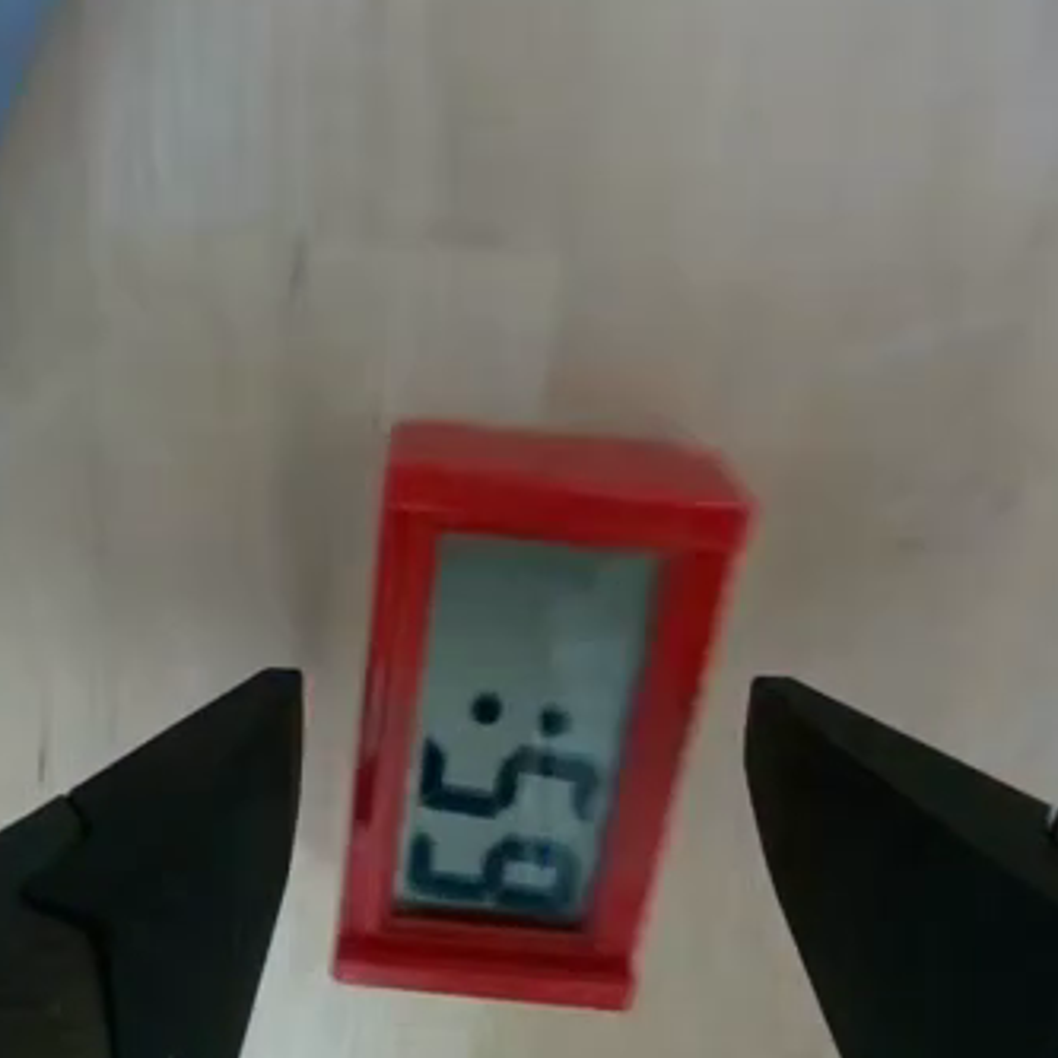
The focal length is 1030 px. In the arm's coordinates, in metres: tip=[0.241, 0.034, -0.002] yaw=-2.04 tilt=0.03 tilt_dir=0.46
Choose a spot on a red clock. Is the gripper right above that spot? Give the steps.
Red clock: pixel (560, 538)
Spot straight below the gripper: (520, 717)
Offset right in the picture: about 0.003 m
Offset up in the picture: about 0.022 m
Picture right, in the arm's axes = (cos(yaw), sin(yaw)) = (cos(-2.04), sin(-2.04)) = (-0.452, -0.892)
Picture up, in the arm's axes = (-sin(yaw), cos(yaw)) = (0.892, -0.452)
Move = offset right * picture right + offset up * picture up = 0.003 * (-0.452, -0.892) + 0.022 * (0.892, -0.452) = (0.018, -0.013) m
Target = tip + move = (0.241, 0.034) + (0.018, -0.013) = (0.259, 0.021) m
Length of the move = sqrt(0.018^2 + (-0.013)^2) = 0.022 m
Lined up (within 0.02 m)? 0.022 >= 0.02, so no
